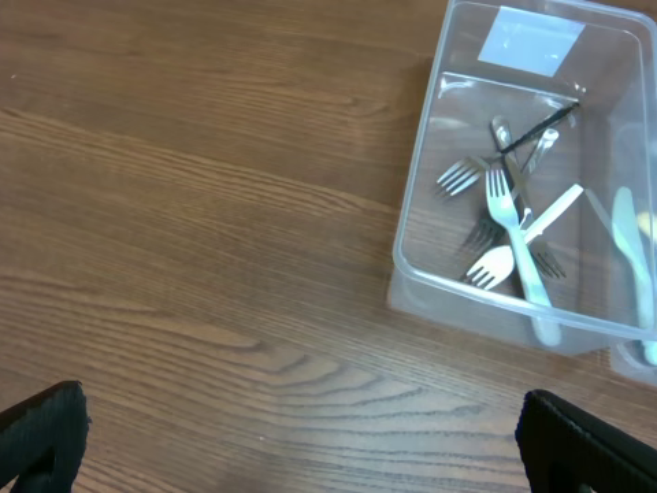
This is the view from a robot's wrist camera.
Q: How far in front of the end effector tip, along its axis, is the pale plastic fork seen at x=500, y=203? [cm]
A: 31.1
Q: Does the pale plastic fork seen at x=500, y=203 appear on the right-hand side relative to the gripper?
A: Yes.
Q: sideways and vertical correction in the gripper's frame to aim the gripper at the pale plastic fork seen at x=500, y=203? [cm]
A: right by 17.8 and down by 6.9
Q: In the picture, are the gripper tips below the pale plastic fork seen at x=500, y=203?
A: Yes.
